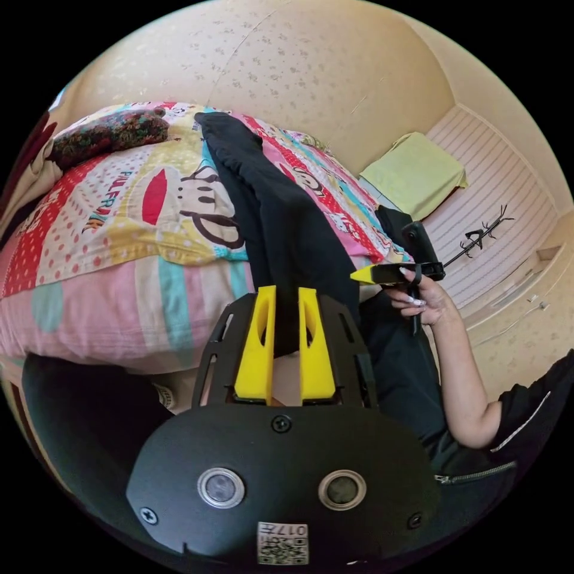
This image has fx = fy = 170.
> Please tell me the depth of the surface at (177, 324) as seen from the camera. In inches, please. Leave out the unit.
6.1
> In terms of depth, which comes first from the camera: the surface at (272, 160) or the surface at (202, 278)?
surface at (202, 278)
> Okay, the surface at (264, 153) versus the surface at (375, 348): which one's closer to the camera?
surface at (375, 348)
> How far is the surface at (358, 240) from where the picture was taken, in inches? Leave out the unit.
16.1
